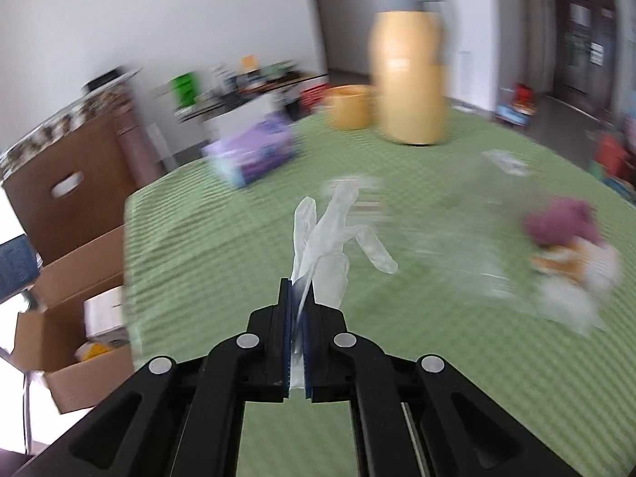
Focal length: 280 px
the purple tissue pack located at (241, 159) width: 8.1 cm
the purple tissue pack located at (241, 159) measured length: 14.8 cm
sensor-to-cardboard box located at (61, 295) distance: 41.9 cm
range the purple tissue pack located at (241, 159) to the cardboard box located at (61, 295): 48.5 cm
